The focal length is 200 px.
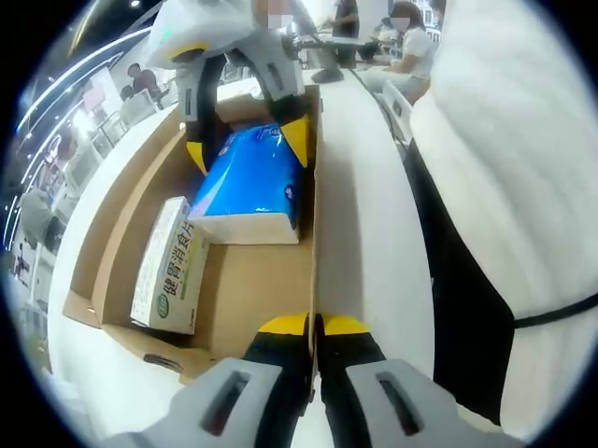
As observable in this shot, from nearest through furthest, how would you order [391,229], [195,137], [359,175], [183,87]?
[183,87] < [195,137] < [391,229] < [359,175]

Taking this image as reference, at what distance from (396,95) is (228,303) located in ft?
2.148

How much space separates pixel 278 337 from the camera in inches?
2.98

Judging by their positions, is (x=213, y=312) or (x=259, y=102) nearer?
(x=213, y=312)

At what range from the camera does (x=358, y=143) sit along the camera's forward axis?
0.264m

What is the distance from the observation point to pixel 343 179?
9.00 inches

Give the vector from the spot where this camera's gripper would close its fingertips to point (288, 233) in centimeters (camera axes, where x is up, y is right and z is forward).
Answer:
(4.4, -1.4, 4.0)

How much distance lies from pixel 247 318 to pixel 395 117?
0.607 m

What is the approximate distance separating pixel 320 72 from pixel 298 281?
0.568 metres

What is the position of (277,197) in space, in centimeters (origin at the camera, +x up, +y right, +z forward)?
(2.2, -2.3, 14.6)

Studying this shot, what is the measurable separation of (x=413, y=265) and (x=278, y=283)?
0.412ft

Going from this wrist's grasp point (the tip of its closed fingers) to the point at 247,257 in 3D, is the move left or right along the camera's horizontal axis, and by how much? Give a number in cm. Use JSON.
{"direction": "left", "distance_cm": 5.6}

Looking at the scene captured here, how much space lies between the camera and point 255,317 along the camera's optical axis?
15.2 centimetres

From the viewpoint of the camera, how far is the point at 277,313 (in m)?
0.153

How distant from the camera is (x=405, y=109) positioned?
413mm

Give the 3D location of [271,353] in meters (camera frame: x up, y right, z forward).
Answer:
(-0.049, -0.014, 0.064)

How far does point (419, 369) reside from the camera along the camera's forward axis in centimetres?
11.5

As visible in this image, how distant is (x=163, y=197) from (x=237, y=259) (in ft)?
0.315

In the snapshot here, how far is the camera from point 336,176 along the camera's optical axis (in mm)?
232

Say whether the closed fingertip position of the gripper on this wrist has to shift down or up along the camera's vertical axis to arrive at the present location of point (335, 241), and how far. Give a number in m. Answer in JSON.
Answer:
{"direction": "up", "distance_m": 0.036}

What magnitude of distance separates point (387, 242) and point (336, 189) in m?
0.082

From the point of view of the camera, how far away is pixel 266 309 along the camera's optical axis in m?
0.155

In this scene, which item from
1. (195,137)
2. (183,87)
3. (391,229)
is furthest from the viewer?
(391,229)

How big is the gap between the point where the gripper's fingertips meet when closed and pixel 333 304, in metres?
0.043

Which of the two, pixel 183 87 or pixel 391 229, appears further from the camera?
pixel 391 229

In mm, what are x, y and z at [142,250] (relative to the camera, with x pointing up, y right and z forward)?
(-20, -139, 122)
